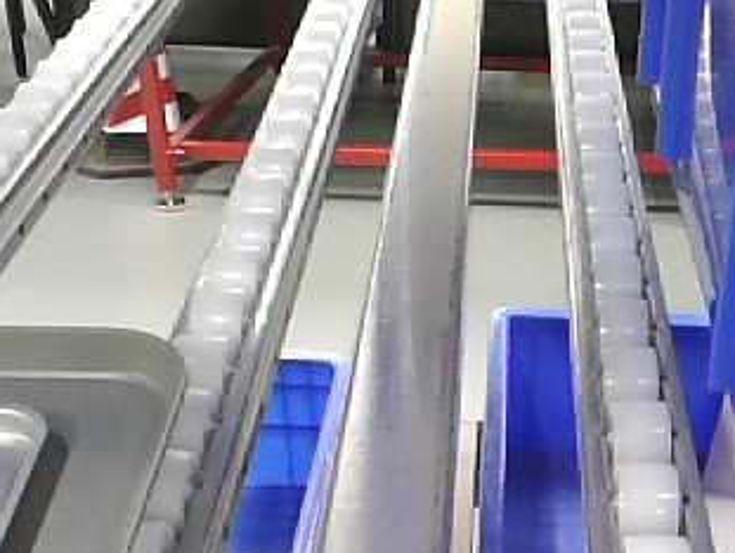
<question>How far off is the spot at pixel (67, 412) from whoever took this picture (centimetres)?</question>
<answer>42.0 cm</answer>
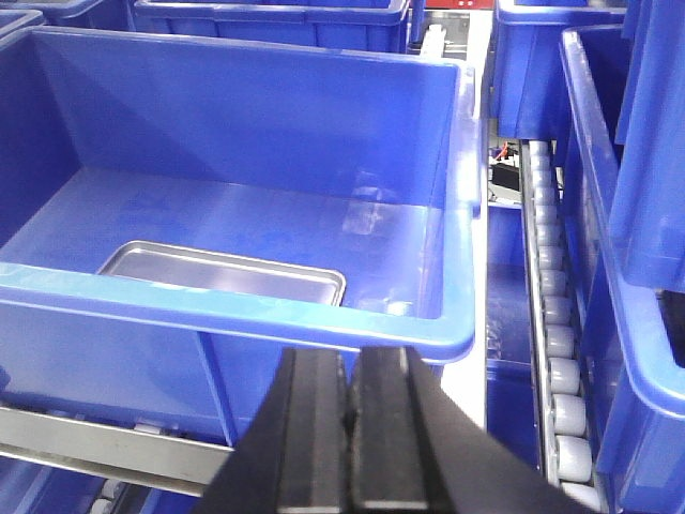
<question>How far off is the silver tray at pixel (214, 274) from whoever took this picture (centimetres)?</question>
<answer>51.5 cm</answer>
